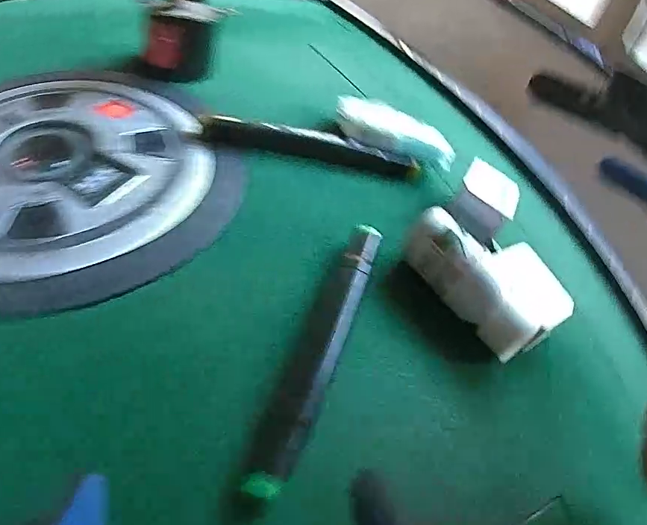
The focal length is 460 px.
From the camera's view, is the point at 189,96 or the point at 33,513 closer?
the point at 33,513

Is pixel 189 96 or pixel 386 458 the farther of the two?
pixel 189 96

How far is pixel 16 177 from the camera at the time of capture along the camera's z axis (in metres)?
0.202

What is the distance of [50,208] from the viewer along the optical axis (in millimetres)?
194

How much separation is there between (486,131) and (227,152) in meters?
0.300

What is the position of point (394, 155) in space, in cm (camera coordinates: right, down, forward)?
(4.9, -7.3, 30.3)

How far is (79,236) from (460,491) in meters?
0.202

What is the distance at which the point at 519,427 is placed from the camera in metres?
0.203

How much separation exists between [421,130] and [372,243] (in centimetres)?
12.4

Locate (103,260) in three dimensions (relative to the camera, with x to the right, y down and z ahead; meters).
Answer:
(-0.095, -0.003, 0.184)

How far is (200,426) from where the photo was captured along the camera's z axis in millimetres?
150

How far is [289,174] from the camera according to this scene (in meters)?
0.271

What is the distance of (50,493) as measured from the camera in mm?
114

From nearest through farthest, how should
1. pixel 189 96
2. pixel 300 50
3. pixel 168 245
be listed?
pixel 168 245 → pixel 189 96 → pixel 300 50

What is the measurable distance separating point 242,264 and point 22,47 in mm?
314

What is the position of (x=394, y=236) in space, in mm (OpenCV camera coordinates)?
(41, -16, 264)

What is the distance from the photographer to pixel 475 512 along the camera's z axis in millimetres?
163

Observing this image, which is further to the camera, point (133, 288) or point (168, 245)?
point (168, 245)

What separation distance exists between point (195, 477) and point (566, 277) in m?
0.299

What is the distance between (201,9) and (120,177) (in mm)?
167

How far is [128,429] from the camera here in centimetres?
14.0

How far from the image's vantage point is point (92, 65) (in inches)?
12.13

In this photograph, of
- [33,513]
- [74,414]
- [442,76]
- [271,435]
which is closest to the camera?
[33,513]
